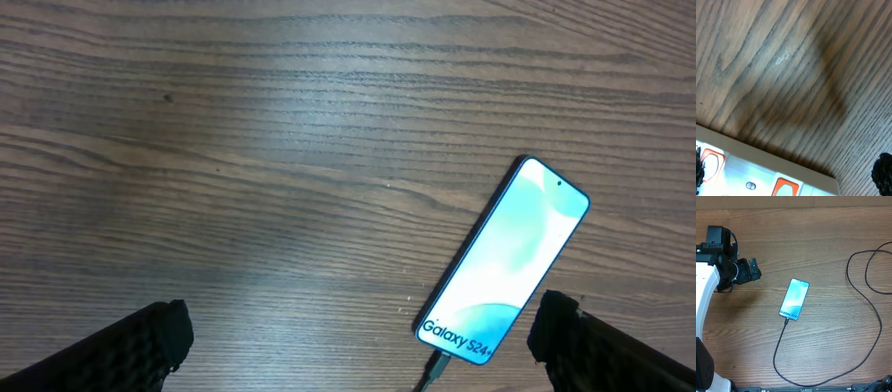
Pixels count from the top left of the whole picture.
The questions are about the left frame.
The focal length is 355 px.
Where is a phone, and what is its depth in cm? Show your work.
Location: (504, 267)
Endpoints: (445, 353), (559, 174)
Apparent span = √((559 − 445)² + (353 − 174)²) = 212 px
True span ≈ 15.6 cm
Distance = focal length × true span ÷ apparent span = 355 × 15.6 ÷ 212 = 26.1 cm
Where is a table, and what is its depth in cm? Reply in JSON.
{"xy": [218, 129], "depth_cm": 20.0}
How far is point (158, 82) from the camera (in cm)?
18.7
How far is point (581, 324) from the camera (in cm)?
7.5
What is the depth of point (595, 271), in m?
0.299
